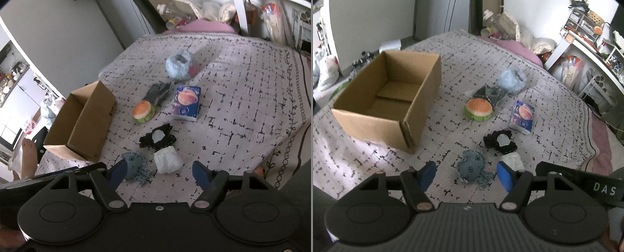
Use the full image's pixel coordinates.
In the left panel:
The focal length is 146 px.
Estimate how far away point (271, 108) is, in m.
0.23
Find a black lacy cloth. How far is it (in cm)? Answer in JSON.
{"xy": [157, 138], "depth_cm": 26.3}
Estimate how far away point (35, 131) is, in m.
1.59
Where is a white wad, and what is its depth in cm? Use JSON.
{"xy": [167, 159], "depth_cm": 23.0}
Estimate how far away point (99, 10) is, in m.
1.07
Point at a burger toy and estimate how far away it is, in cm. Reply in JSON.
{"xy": [143, 111], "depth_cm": 30.5}
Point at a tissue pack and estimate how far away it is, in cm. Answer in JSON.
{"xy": [186, 102], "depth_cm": 27.4}
